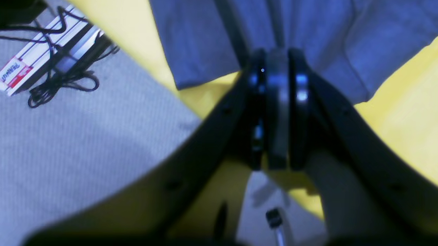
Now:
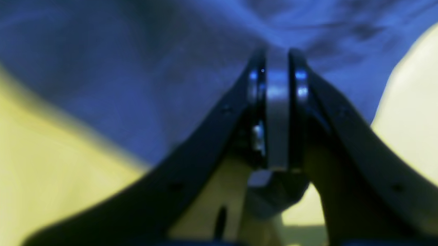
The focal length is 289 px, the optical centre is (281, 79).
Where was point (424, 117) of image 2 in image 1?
out of view
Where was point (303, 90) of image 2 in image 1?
on the gripper
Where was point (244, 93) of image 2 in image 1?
on the gripper
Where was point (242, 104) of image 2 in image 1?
on the gripper
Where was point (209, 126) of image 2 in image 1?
on the gripper
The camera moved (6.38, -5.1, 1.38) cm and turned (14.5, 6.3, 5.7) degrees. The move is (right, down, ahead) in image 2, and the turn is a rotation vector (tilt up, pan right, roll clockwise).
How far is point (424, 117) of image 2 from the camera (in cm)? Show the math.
In image 1: out of view, so can't triangulate
Estimated depth ~ 24.6 cm
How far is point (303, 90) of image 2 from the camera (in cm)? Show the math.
In image 1: it moves with the camera, so can't triangulate
Estimated depth ~ 9.0 cm
